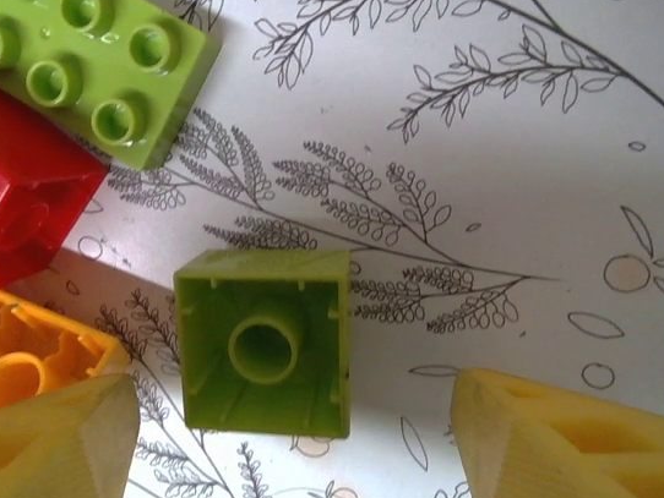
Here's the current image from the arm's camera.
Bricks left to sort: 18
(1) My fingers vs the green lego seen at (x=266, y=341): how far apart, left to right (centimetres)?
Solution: left: 0.6 cm
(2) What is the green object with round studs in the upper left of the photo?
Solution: A toy building brick
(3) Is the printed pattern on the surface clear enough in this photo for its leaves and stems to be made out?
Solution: Yes, the leaves and stems of the pattern can be made out.
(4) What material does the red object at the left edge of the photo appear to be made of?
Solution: It appears to be made of plastic.
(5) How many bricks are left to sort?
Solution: There are 18 bricks left to sort.
